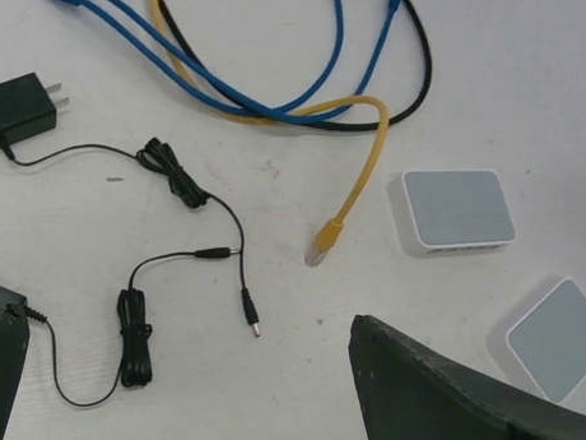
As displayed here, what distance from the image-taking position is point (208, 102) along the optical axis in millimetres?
434

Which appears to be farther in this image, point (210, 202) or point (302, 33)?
point (302, 33)

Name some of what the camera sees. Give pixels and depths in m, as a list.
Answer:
- black wall adapter [14, 109]: 0.354 m
- small barrel plug [252, 318]: 0.394 m

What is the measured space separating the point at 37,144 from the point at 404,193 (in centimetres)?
29.0

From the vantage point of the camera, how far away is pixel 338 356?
41.6cm

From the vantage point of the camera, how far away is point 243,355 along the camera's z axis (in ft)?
1.264

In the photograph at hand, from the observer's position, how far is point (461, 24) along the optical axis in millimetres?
616

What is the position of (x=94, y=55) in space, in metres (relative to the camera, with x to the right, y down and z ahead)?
(-0.155, -0.129, 0.423)

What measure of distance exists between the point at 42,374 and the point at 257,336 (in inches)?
5.92

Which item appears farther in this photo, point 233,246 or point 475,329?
point 475,329

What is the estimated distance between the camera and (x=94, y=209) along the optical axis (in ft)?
1.241

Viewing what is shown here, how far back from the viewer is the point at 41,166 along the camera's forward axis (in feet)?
1.224

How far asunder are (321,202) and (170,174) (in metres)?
0.129

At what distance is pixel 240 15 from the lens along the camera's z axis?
1.636 feet

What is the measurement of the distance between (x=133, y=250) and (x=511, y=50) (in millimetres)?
467

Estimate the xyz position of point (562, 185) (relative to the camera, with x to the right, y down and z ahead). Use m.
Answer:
(0.258, -0.032, 0.586)

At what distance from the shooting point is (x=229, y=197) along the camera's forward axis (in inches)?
16.83

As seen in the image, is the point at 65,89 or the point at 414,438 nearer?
the point at 414,438
